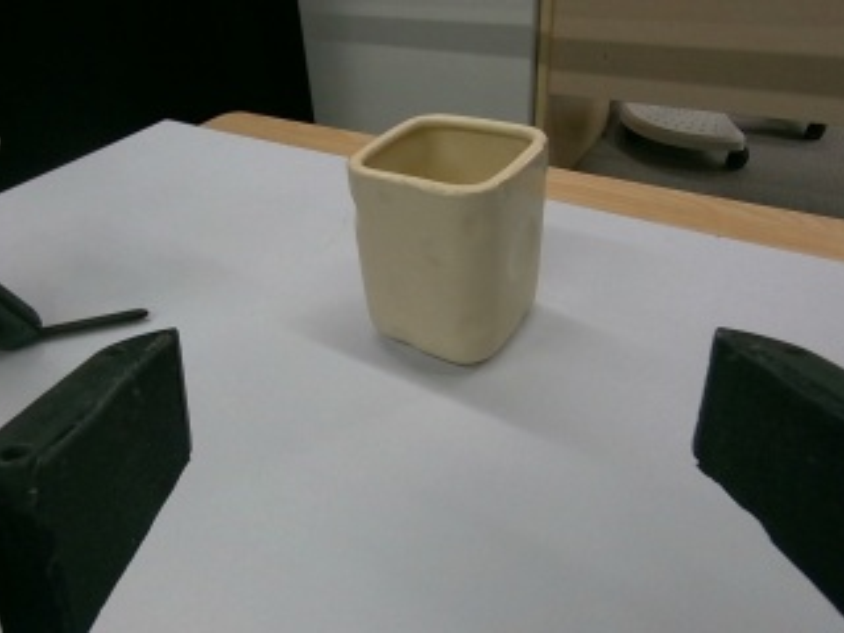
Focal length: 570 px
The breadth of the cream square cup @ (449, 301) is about 9 centimeters.
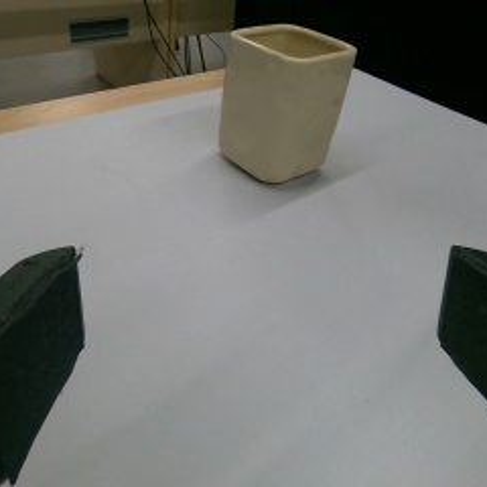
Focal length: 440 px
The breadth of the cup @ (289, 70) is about 10 centimeters.
